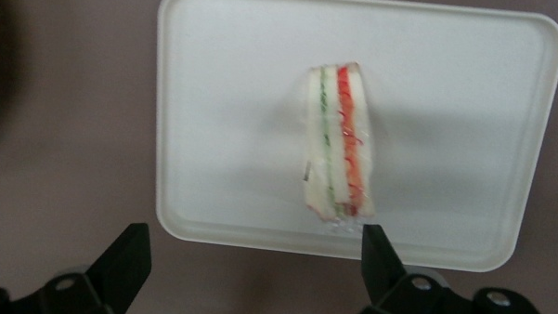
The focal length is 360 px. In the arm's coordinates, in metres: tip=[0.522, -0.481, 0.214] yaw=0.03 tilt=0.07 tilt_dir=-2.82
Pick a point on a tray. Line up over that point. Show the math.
Tray: pixel (461, 80)
Where the gripper would land: (285, 127)
Gap right in the picture ≈ 0.170 m
Gap up in the picture ≈ 0.047 m
Picture right, in the arm's axes = (cos(yaw), sin(yaw)) = (cos(0.03), sin(0.03)) = (1.000, 0.030)
Picture up, in the arm's axes = (-sin(yaw), cos(yaw)) = (-0.030, 1.000)
Move = gap right × picture right + gap up × picture up = 0.170 × (1.000, 0.030) + 0.047 × (-0.030, 1.000) = (0.169, 0.052) m
Goal = tip + move = (0.522, -0.481) + (0.169, 0.052) = (0.691, -0.429) m
Distance to move = √(0.169² + 0.052²) = 0.177 m
Lined up to begin with (within 0.02 m)? 0.177 ≥ 0.02, so no
